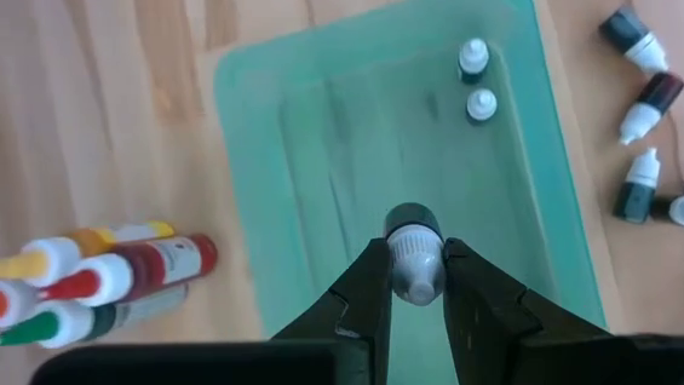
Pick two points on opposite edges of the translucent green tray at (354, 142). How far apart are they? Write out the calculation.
Actual size ≈ 23.9 cm
Edges: (241, 220), (563, 147)
Size in the image = √((563 - 241)² + (220 - 147)²) = 330 px
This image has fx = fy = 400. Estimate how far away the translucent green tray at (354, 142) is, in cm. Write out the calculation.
Distance from the camera = focal length · actual size / size in the image = 400 · 23.9 / 330 = 29.0 cm
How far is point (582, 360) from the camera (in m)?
0.04
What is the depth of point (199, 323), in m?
0.31
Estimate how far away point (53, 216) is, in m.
0.33
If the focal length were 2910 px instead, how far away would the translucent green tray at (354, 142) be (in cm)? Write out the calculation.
Distance from the camera = focal length · actual size / size in the image = 2910 · 23.9 / 330 = 210.8 cm
